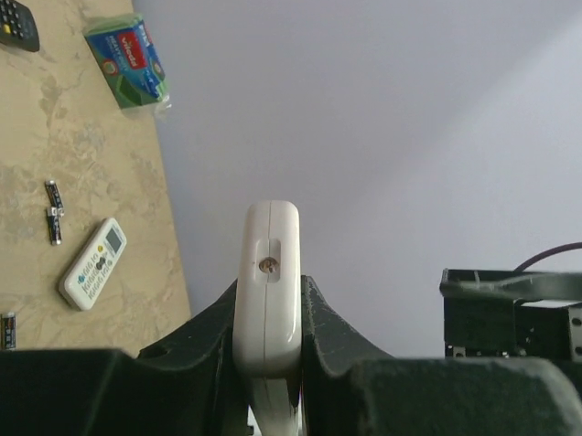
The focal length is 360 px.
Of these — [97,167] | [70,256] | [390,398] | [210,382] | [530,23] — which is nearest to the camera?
[390,398]

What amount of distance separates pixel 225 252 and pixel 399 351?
0.432m

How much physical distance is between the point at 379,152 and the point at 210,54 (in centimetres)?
41.3

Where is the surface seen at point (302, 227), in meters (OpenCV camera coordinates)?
(0.025, 0.020, 0.759)

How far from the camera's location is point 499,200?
0.720 metres

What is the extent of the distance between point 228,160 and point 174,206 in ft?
0.506

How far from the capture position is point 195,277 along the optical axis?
0.782 m

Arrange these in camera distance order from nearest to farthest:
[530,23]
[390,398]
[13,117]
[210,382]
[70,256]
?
[390,398]
[210,382]
[13,117]
[70,256]
[530,23]

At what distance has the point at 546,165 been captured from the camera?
0.706m

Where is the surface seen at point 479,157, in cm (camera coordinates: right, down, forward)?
(38.6, -12.3, 71.8)

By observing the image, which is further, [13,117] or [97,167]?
[97,167]

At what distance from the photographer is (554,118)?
2.296 ft

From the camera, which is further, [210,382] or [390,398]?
[210,382]

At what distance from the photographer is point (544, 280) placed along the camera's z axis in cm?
25.0

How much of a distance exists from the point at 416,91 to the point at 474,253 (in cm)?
35.6

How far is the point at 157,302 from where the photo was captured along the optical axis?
2.040ft

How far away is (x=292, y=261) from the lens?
96 millimetres

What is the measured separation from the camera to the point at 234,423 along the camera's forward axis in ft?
0.306

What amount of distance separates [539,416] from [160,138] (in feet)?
2.703

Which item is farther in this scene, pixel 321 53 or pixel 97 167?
pixel 321 53

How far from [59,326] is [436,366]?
463 millimetres

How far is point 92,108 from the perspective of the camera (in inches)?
20.52

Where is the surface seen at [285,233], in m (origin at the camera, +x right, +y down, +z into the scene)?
(-0.002, 0.004, 0.102)
